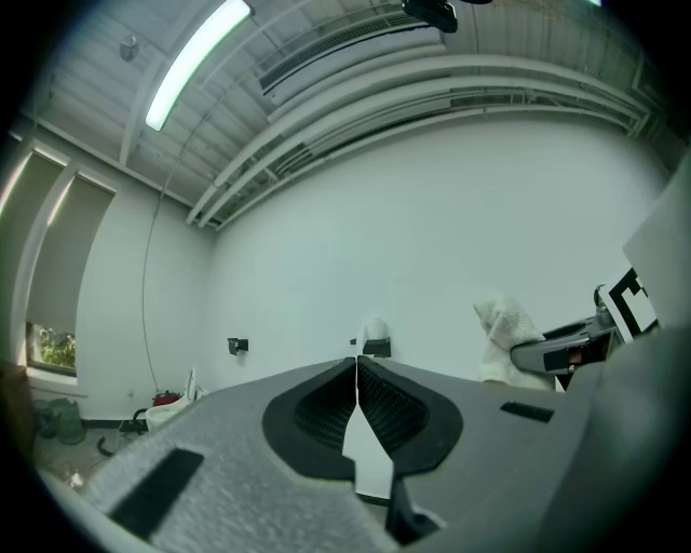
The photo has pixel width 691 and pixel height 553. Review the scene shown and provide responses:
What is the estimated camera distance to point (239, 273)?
4.603 ft

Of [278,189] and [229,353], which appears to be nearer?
[229,353]

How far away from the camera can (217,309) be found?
1.47 meters

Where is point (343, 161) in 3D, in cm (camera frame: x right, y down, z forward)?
(-4.9, -95.1, 118.0)

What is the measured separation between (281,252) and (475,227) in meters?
1.26

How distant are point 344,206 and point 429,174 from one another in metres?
0.58

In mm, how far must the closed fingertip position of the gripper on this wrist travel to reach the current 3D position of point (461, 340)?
726

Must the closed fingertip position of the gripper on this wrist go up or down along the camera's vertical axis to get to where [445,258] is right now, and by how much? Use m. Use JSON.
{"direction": "up", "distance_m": 0.140}

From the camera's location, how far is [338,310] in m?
0.88

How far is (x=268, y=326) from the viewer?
3.512 feet

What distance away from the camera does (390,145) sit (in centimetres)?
103.1

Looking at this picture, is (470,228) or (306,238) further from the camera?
(306,238)

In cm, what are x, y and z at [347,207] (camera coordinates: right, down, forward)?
(-1.8, -45.7, 103.2)

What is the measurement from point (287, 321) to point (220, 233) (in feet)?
6.22

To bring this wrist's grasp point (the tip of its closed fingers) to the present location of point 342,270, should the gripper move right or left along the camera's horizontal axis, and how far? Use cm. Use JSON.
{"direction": "left", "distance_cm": 4.8}

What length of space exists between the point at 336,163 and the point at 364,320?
4.129 ft

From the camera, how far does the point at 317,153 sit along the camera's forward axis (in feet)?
4.02

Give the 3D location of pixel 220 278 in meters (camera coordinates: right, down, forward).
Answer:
(-1.467, 0.016, 1.575)

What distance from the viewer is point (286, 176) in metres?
1.32

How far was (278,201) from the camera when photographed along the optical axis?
55.72 inches

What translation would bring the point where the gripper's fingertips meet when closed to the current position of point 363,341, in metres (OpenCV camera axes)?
(0.051, 0.232, 0.575)

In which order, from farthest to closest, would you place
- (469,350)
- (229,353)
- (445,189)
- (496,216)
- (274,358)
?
1. (229,353)
2. (274,358)
3. (445,189)
4. (496,216)
5. (469,350)

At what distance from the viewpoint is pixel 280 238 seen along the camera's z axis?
1244 millimetres

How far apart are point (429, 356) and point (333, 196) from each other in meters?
1.16

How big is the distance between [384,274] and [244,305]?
1.19m

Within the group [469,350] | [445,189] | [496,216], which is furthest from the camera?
[445,189]

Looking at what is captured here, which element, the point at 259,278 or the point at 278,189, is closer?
the point at 259,278
